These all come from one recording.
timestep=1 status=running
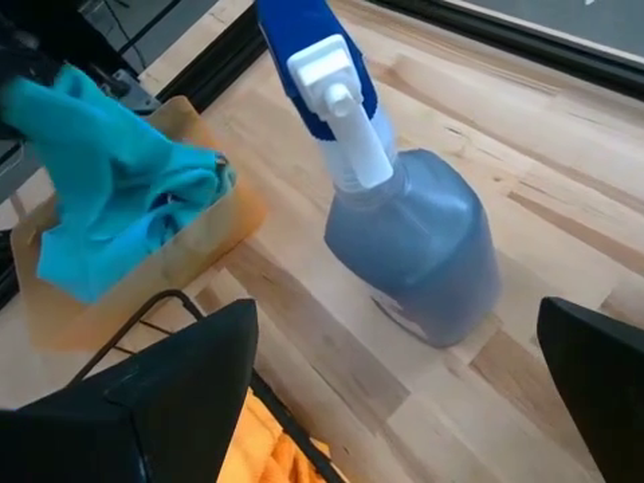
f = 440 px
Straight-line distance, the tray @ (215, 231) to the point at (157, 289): 3.3 in.
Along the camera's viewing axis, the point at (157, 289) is 17.9 in out.
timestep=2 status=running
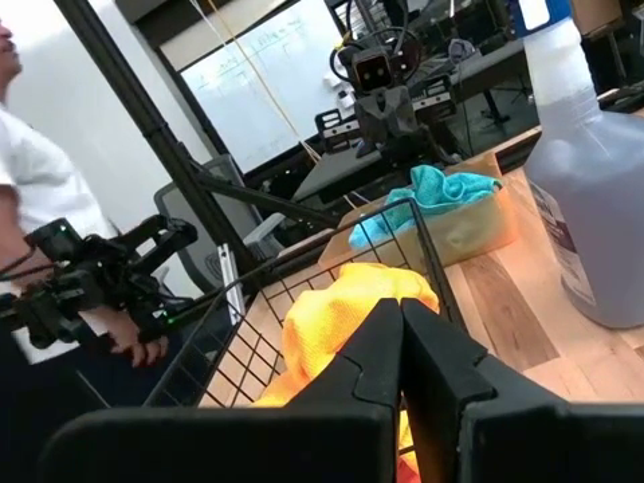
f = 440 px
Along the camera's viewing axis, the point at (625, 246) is 10.7 in out.
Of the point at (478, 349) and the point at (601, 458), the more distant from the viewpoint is the point at (478, 349).
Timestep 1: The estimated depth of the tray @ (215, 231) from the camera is 17.5 in.
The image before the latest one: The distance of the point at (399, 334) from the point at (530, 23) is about 13.7 in.
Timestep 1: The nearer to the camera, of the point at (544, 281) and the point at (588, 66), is the point at (544, 281).
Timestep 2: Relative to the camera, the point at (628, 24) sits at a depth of 83.0 in.
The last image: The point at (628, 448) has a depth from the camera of 1.3 in.
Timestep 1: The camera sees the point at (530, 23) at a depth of 17.1 in.
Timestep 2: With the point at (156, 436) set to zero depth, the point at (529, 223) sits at 18.8 in.
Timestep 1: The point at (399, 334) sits 14.1 in from the camera.
